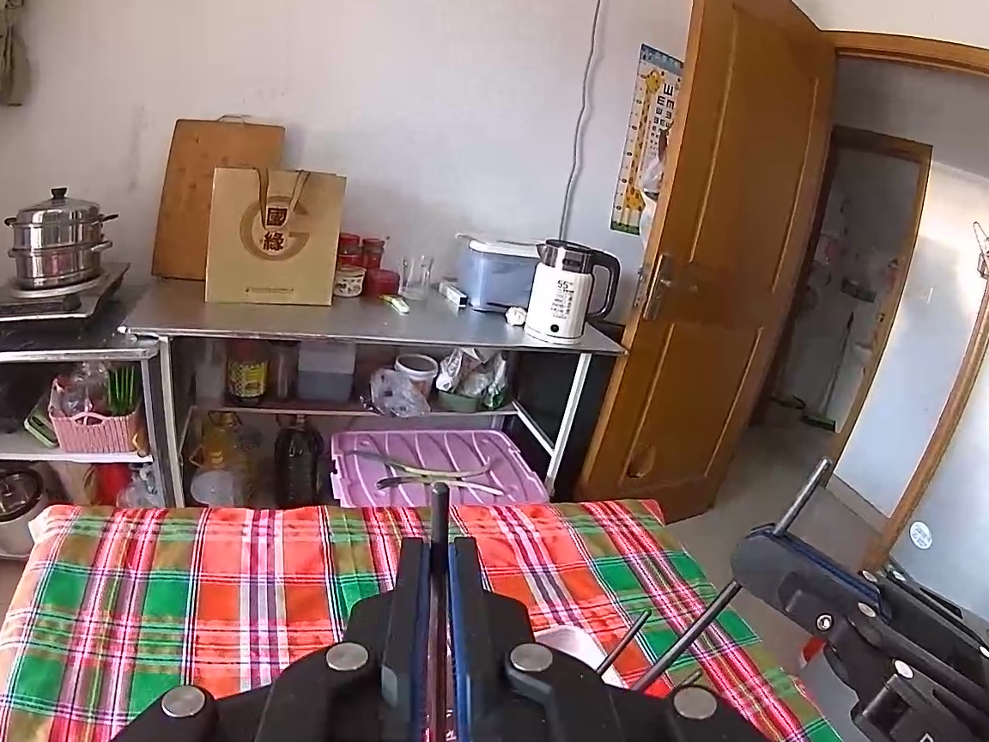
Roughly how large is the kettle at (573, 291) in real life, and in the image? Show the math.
Real size ~ 23.8 cm
Edge pixels: (565, 342), (581, 245)
Apparent size = sqrt((581 - 565)**2 + (342 - 245)**2) = 98 px
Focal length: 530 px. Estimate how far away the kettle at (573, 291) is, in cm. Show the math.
Distance = focal length * real size / apparent size = 530 * 23.8 / 98 = 128.7 cm
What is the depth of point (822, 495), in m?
2.30
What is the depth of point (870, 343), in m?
2.87
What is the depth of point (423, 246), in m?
1.50
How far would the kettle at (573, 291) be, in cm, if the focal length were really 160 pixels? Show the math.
Distance = focal length * real size / apparent size = 160 * 23.8 / 98 = 38.9 cm
